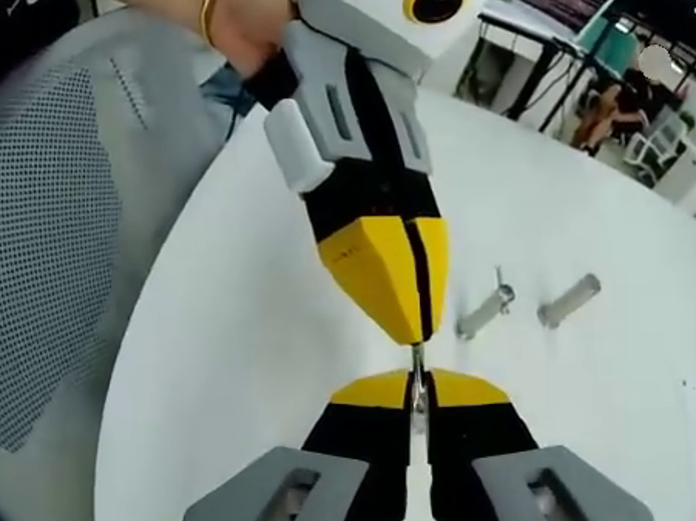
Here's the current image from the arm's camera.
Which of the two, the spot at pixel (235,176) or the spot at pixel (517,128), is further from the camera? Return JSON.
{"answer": "spot at pixel (517,128)"}
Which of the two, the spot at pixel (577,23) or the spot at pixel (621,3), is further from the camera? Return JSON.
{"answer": "spot at pixel (621,3)"}
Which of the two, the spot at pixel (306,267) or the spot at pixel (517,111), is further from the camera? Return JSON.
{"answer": "spot at pixel (517,111)"}
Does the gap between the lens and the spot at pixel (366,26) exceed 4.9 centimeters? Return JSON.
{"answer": true}
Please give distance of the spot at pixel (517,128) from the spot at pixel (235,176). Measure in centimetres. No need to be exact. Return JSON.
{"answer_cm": 46}
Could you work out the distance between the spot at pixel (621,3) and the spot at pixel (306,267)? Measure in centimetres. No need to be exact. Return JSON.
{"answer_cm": 196}
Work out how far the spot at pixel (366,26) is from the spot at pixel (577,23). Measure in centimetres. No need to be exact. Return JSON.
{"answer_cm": 56}
